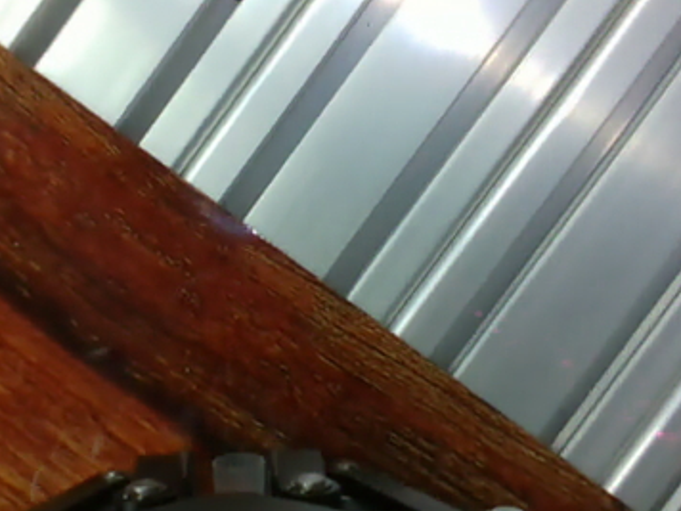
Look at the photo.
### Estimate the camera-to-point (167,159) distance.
Approx. 10.4 inches

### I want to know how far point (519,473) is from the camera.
Approx. 10.8 inches

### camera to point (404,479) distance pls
Approx. 10.7 inches

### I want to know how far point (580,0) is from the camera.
Approx. 10.7 inches

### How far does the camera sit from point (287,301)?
Approx. 10.4 inches

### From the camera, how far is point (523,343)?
Approx. 10.8 inches

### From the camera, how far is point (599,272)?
Approx. 10.9 inches

